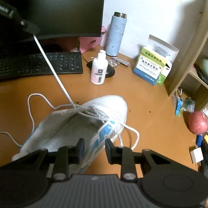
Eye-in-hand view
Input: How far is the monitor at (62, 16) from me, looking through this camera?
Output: 29.8 centimetres
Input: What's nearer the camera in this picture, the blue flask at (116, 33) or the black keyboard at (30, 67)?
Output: the black keyboard
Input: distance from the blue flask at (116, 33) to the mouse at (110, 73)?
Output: 20.5 centimetres
